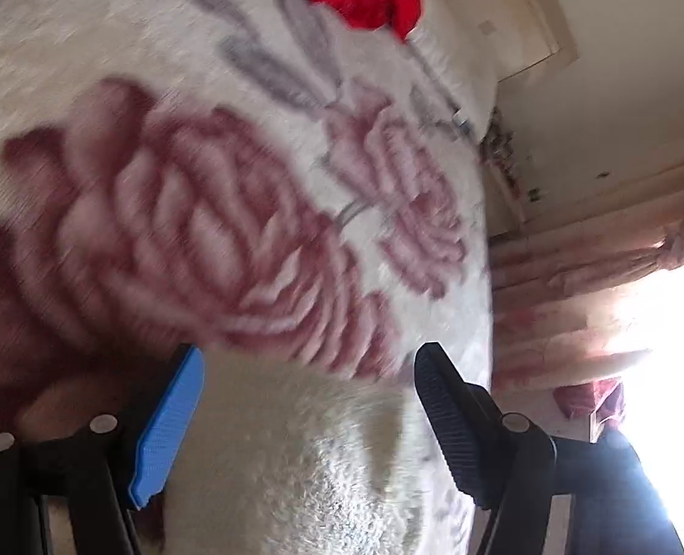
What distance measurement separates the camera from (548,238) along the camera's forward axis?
160.5 centimetres

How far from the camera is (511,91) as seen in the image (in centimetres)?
136.9

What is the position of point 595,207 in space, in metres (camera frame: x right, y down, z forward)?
(1.277, -0.320, 1.545)

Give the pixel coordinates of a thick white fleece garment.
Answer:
(304, 476)

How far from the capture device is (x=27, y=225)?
177 millimetres

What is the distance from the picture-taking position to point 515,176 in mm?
1648

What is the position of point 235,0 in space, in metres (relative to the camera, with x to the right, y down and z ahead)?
(-0.138, -0.378, 0.395)

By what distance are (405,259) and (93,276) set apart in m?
0.480

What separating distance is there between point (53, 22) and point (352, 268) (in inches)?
17.25

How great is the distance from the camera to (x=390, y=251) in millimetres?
573

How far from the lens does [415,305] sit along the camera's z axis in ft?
1.967

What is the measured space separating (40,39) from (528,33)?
1.572m

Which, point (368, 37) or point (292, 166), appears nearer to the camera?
point (292, 166)

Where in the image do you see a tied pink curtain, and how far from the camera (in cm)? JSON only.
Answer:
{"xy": [612, 261], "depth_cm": 130.5}

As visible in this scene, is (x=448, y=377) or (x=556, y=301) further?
(x=556, y=301)

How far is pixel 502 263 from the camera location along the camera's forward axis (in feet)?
5.606

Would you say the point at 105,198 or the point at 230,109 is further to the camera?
the point at 230,109

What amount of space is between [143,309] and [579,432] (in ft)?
5.339

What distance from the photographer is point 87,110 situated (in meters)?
0.221
